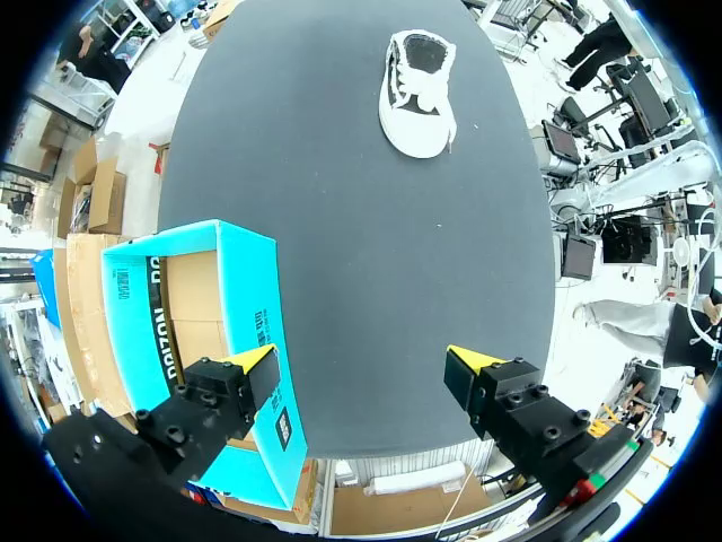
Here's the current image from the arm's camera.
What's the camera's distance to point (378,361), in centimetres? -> 32cm from the camera.
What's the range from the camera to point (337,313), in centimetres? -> 31cm.
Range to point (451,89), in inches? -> I'd say 12in.
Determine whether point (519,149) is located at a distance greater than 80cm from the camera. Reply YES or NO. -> NO
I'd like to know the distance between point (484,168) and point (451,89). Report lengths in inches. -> About 6in, straight-line.
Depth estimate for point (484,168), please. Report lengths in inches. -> 13in from the camera.
